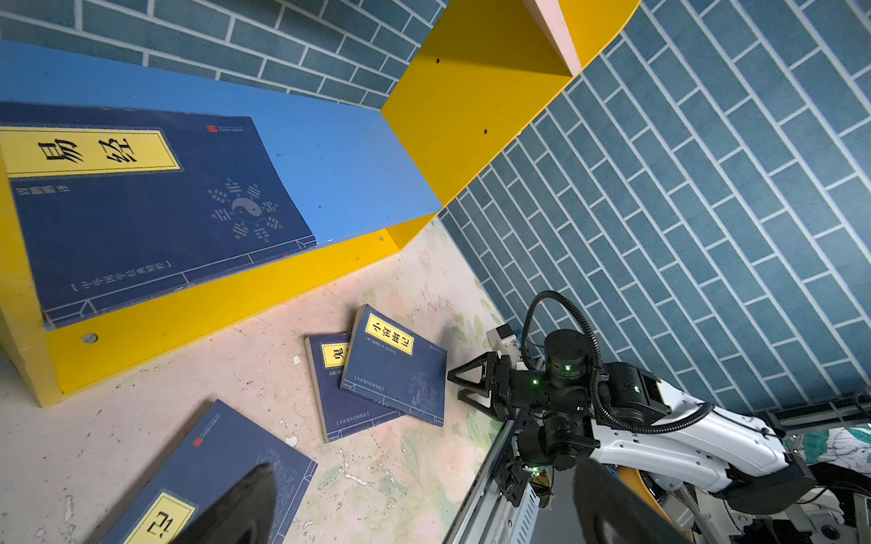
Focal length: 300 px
Operator: If the emblem-marked navy book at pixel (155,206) had to be moved to sit on the centre marker, should it go right or left?
Robot: right
Operator: If the robot grabbed at the view's centre and missed the emblem-marked navy book, on which side of the emblem-marked navy book did that attempt land, right or left?
Robot: right
